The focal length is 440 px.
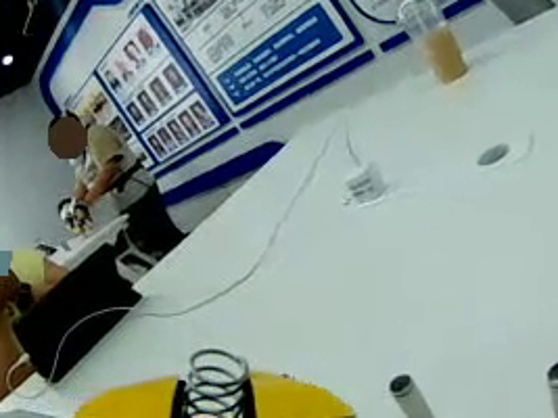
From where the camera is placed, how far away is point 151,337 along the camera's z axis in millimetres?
565

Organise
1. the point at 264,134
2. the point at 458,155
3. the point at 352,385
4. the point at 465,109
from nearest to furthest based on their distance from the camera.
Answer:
the point at 352,385
the point at 458,155
the point at 465,109
the point at 264,134

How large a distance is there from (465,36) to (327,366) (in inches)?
82.14

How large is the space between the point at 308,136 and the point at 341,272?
783 mm

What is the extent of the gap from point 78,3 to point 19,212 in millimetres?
2361

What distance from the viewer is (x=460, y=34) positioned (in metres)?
1.943

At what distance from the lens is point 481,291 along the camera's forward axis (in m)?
0.289

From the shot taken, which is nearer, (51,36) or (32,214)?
(51,36)

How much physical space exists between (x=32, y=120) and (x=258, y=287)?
4920 mm

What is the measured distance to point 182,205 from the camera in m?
4.204

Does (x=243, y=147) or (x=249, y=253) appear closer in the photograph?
(x=249, y=253)

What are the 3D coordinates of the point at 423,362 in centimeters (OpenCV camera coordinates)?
(9.6, 10.1, 26.7)

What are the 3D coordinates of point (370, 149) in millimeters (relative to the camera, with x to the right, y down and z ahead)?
(157, -98, 731)

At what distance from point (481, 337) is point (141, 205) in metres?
2.405

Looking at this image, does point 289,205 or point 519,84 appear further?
point 289,205

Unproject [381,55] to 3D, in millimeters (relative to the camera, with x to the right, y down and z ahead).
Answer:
(576, -818, 2249)

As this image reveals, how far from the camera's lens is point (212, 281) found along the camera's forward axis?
24.87 inches

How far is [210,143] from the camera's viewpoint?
3417 millimetres

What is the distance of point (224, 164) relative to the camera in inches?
136.95

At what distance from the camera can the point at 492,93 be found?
23.54 inches

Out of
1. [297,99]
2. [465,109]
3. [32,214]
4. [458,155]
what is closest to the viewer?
[458,155]

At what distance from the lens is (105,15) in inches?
122.89

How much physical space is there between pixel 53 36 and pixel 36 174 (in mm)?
1587
